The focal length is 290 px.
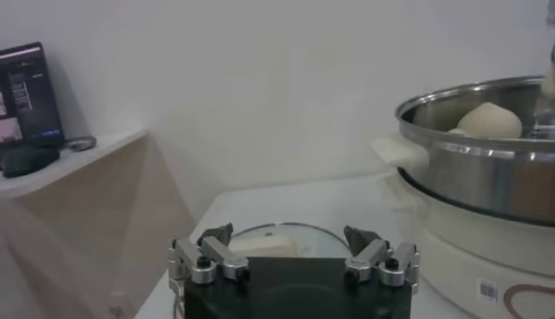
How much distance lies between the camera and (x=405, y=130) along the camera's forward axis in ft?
1.07

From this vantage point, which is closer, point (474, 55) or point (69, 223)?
point (474, 55)

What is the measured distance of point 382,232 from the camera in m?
0.50

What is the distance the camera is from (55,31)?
0.72m

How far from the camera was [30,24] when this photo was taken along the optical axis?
2.381 feet

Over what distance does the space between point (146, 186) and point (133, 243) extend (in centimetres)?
22.7

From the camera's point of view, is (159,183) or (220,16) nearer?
(220,16)

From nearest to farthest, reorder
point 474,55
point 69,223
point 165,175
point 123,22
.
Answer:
point 474,55
point 123,22
point 165,175
point 69,223

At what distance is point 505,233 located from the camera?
254 mm

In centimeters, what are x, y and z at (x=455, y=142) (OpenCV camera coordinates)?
(16.2, -1.7, 26.0)

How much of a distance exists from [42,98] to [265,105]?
1.932ft

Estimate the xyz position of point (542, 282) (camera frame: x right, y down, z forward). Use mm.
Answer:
(236, 108, 253)

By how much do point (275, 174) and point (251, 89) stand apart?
226 millimetres

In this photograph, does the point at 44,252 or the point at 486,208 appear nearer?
the point at 486,208

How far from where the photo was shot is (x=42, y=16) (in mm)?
713

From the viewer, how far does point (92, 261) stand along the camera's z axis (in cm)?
99.1

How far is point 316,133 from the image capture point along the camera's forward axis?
2.311 feet

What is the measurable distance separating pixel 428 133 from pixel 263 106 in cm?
47.1

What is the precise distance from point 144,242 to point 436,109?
899mm

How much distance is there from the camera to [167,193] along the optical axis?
2.742 ft

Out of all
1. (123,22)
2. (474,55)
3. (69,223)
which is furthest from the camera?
(69,223)

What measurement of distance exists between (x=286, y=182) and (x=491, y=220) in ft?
1.74

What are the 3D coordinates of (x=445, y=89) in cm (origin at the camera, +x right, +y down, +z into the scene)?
(25.8, -11.0, 43.9)
